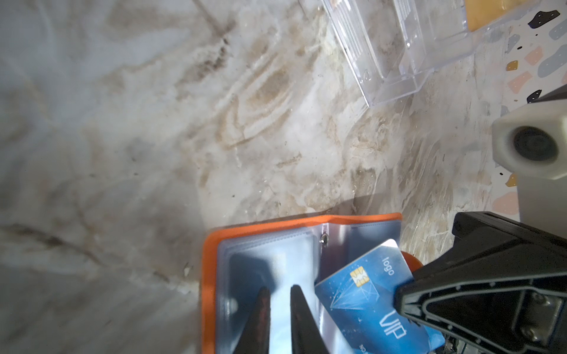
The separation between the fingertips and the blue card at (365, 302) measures 61 millimeters.
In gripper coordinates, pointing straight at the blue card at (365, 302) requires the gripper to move down.
